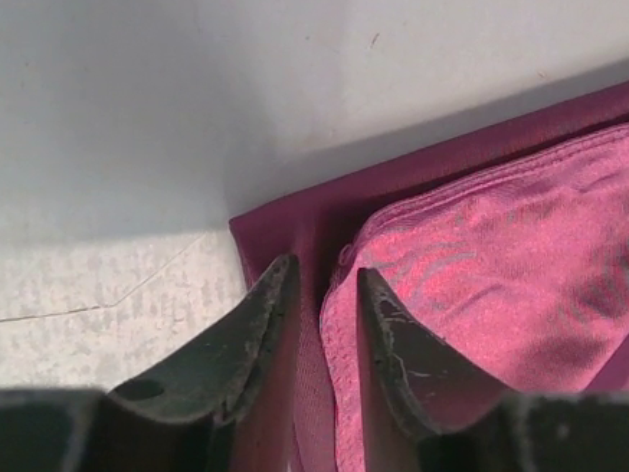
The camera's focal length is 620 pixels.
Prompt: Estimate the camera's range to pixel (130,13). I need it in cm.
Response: 12.1 cm

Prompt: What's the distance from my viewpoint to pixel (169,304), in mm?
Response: 158 mm

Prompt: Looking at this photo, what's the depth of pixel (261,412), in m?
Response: 0.073 m

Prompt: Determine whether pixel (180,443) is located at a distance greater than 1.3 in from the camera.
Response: Yes

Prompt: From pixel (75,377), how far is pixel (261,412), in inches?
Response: 4.0 in

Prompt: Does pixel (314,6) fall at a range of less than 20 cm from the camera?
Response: Yes

